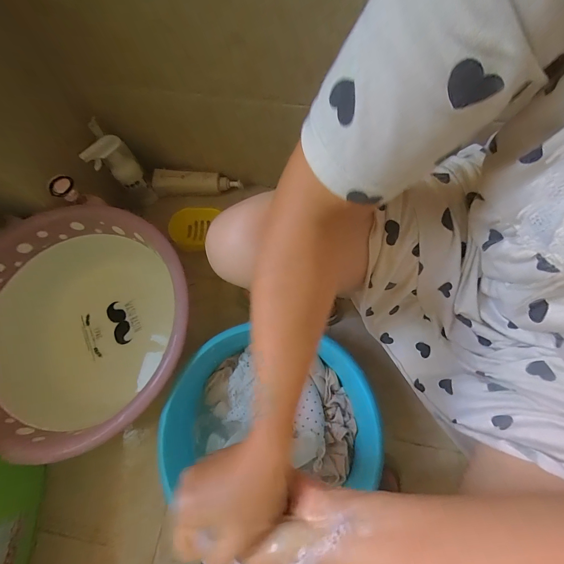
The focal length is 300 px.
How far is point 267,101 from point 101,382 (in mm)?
781

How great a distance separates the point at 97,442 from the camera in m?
0.524

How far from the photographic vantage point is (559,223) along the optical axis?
0.638 ft

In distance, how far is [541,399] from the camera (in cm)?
29.9

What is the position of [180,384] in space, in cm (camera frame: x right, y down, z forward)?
(-20.3, 20.6, 59.6)

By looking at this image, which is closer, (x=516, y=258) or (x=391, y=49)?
(x=391, y=49)

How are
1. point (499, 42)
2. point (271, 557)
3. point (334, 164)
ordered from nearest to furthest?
point (499, 42), point (334, 164), point (271, 557)

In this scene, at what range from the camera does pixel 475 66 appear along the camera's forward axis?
0.136m

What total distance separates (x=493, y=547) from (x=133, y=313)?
805 mm

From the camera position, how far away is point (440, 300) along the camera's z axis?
40.0 centimetres

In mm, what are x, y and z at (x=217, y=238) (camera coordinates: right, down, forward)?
(-68, -47, 316)

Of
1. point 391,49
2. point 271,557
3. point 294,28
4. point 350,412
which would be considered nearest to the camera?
point 391,49

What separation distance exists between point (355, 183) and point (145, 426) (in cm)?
73.9

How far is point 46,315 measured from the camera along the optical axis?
745mm

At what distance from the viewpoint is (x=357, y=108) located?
0.170 meters

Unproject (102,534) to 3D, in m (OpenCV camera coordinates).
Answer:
(-0.393, 0.552, 0.651)

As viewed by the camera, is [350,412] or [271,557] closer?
[271,557]

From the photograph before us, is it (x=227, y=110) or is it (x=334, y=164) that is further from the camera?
(x=227, y=110)

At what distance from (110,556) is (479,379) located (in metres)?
0.822

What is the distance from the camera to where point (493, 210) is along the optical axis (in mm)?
250

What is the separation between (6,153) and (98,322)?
0.417m

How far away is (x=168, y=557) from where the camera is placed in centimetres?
60.0

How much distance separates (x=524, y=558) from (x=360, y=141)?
27.2 centimetres
